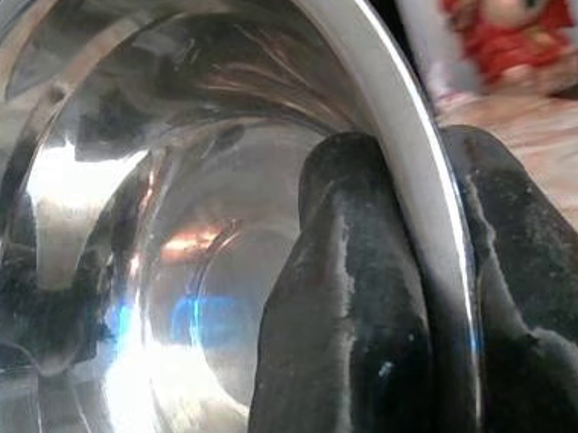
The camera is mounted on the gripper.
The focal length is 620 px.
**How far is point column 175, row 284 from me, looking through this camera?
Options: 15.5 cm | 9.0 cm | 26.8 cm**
15.5 cm

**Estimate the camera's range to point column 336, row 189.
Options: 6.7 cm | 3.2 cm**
6.7 cm

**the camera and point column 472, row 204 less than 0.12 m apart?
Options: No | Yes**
Yes

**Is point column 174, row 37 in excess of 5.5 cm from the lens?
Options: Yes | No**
Yes

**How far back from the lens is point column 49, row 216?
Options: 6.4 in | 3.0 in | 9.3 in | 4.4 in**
6.4 in

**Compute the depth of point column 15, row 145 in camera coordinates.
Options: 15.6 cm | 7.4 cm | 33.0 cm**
15.6 cm

